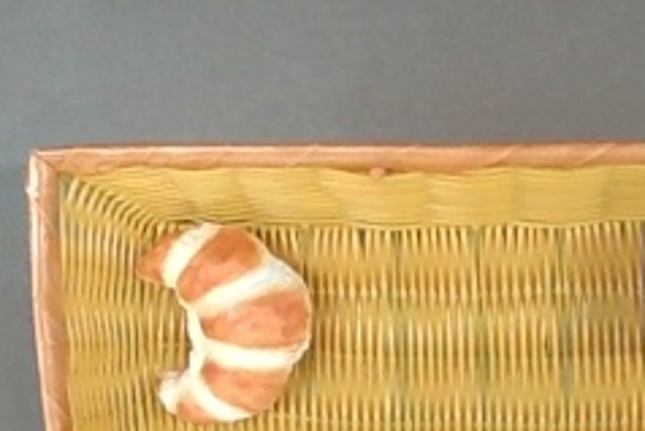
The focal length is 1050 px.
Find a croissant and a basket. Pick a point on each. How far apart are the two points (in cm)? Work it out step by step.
Croissant: pixel (245, 299), depth ≈ 50.2 cm
Basket: pixel (481, 397), depth ≈ 55.7 cm
Difference in the image plane ≈ 12.3 cm
Depth difference = 55.7 - 50.2 = 5.5 cm
Distance = sqrt(difference in the image plane^2 + depth difference^2) = sqrt(12.3^2 + 5.5^2) = 13.5 cm
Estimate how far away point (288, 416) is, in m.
0.557
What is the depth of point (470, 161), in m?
0.485
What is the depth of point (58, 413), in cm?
49.8
